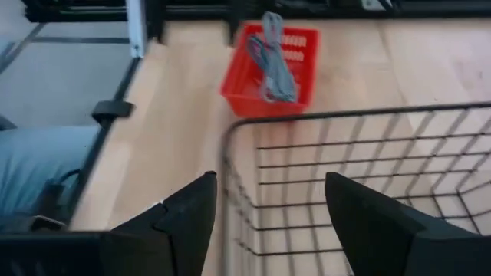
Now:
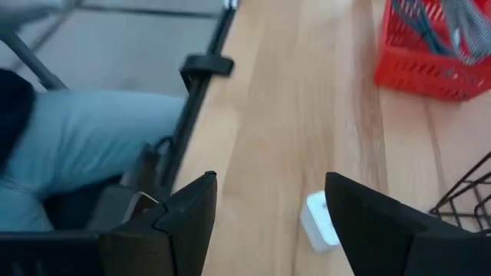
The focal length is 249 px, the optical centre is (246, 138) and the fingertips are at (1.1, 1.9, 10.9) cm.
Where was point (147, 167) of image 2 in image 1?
[50, 198]
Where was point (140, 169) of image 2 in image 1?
[43, 200]
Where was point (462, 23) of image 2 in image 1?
[267, 78]
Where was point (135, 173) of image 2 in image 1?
[38, 204]
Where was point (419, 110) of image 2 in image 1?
[265, 131]
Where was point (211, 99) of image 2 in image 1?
[113, 136]
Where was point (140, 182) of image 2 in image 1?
[40, 209]
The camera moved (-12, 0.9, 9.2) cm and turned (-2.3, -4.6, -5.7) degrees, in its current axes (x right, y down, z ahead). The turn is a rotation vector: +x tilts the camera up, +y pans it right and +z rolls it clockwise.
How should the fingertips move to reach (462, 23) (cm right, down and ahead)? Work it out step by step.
In image 1: (267, 78)
Lens distortion: small
With the camera's turn undone = (267, 78) rotated by (2.3, 4.6, 5.7) degrees = (294, 70)
Parallax in x = 294 - 462 = -168 px
Pixels from centre = 294 - 246 = 48 px
Depth = (focal length * move right - pixels from centre * move ahead) / parallax = (249 * (-12) - 48 * 9.2) / (-168) = (-2988 - 441.6) / (-168) = -3429.6 / (-168) = 20.4 cm
Right of the camera ~ 17.9 cm
Down from the camera ~ -9.6 cm
From the fingertips = (right, down, depth) - fingertips = (17.9, -9.6, 20.4) - (1.1, 1.9, 10.9) = (16.8, -11.5, 9.5) cm
Would closing now pinch that exact spot? no
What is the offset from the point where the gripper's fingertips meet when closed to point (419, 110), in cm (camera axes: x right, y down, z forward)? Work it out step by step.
In image 1: (265, 131)
Lens distortion: small
With the camera's turn undone = (265, 131) rotated by (2.3, 4.6, 5.7) degrees = (286, 124)
Parallax in x = 286 - 419 = -133 px
Pixels from centre = 286 - 246 = 40 px
Depth = (focal length * move right - pixels from centre * move ahead) / parallax = (249 * (-12) - 40 * 9.2) / (-133) = (-2988 - 368) / (-133) = -3356 / (-133) = 25.2 cm
Right of the camera = (x - centre x) * depth / focal length = (419 - 246) * 25.2 / 249 = 17.5 cm
Down from the camera = (y - centre y) * depth / focal length = (110 - 138) * 25.2 / 249 = -2.8 cm
From the fingertips = (right, down, depth) - fingertips = (17.5, -2.8, 25.2) - (1.1, 1.9, 10.9) = (16.4, -4.7, 14.3) cm
Would closing now pinch that exact spot? no
